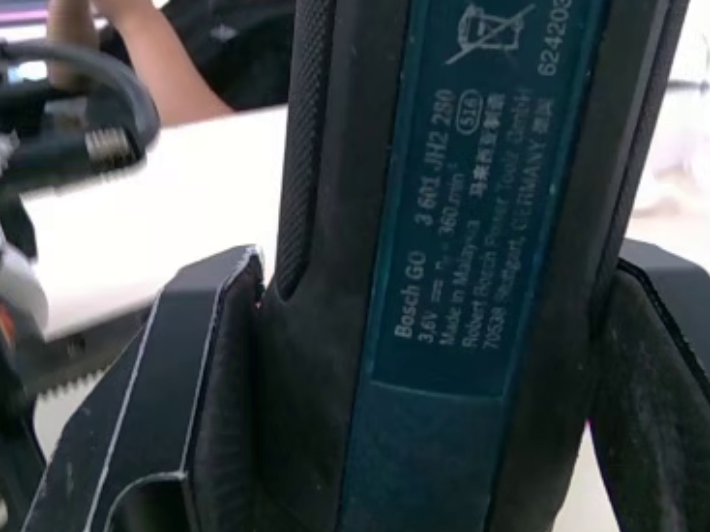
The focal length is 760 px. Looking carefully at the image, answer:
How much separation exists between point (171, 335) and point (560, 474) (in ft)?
0.146

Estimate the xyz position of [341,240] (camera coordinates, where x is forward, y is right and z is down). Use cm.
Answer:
(6.9, -0.1, -0.2)

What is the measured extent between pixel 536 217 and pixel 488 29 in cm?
1.7

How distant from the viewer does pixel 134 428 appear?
0.063 m

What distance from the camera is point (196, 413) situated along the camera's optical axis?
63 millimetres

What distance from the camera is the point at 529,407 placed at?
0.075m

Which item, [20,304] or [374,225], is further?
[20,304]

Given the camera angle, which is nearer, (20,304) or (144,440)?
(144,440)

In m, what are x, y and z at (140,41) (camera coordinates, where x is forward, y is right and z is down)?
(0.880, -0.257, -0.268)

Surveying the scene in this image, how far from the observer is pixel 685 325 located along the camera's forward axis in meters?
0.069

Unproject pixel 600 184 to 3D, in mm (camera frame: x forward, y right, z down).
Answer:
(67, 22, -7)

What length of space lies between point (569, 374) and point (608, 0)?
0.036m

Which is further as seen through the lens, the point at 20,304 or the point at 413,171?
the point at 20,304

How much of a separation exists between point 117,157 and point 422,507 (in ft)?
0.261

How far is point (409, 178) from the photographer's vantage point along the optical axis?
65 millimetres

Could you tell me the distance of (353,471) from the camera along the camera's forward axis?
0.259 feet

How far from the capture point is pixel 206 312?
2.94 inches

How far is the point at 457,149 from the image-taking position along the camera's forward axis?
0.210 feet

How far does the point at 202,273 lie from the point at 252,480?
2.3 centimetres

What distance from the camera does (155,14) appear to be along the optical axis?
88.3cm
